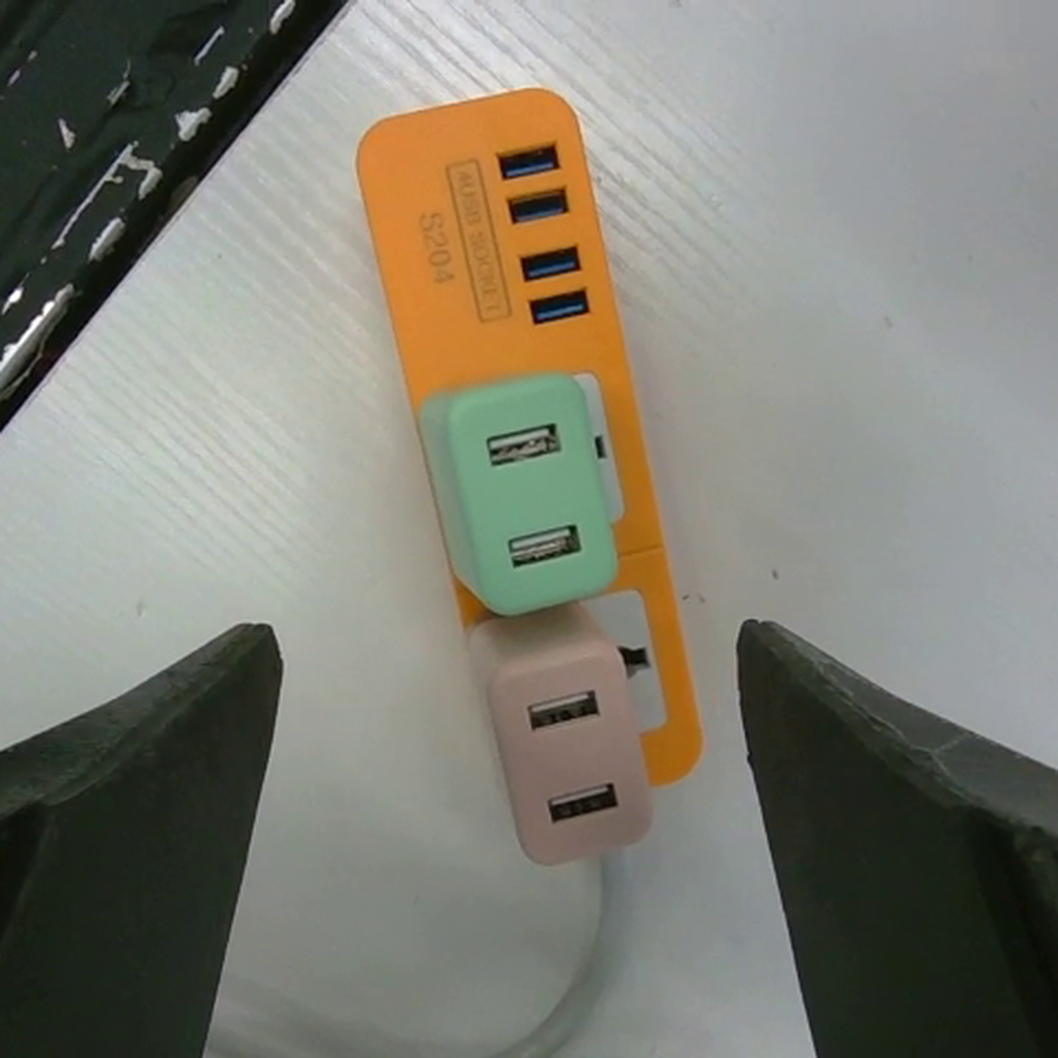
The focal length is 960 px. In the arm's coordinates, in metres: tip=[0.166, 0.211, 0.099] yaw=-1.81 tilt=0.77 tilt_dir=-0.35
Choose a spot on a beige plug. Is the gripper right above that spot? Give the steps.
Beige plug: at (547, 660)
Where the gripper would land: (494, 616)
Error right in the picture ≈ 0.009 m
Error up in the picture ≈ -0.008 m
Picture right, in the arm's axes = (cos(yaw), sin(yaw)) = (cos(-1.81), sin(-1.81)) = (-0.237, -0.972)
Picture up, in the arm's axes = (-sin(yaw), cos(yaw)) = (0.972, -0.237)
Move = error right * picture right + error up * picture up = 0.009 * (-0.237, -0.972) + (-0.008) * (0.972, -0.237) = (-0.010, -0.007) m
Target = tip + move = (0.166, 0.211) + (-0.010, -0.007) = (0.156, 0.204) m
Distance to move = sqrt((-0.010)^2 + (-0.007)^2) = 0.012 m
Lined up (within 0.02 m)? 0.012 < 0.02, so yes
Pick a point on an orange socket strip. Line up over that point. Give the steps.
Orange socket strip: at (468, 166)
Where the gripper would land: (494, 616)
Error right in the picture ≈ -0.002 m
Error up in the picture ≈ 0.087 m
Picture right, in the arm's axes = (cos(yaw), sin(yaw)) = (cos(-1.81), sin(-1.81)) = (-0.237, -0.972)
Picture up, in the arm's axes = (-sin(yaw), cos(yaw)) = (0.972, -0.237)
Move = error right * picture right + error up * picture up = -0.002 * (-0.237, -0.972) + 0.087 * (0.972, -0.237) = (0.085, -0.019) m
Target = tip + move = (0.166, 0.211) + (0.085, -0.019) = (0.251, 0.192) m
Distance to move = sqrt(0.085^2 + (-0.019)^2) = 0.087 m
Lined up to begin with (within 0.02 m)? 0.087 >= 0.02, so no
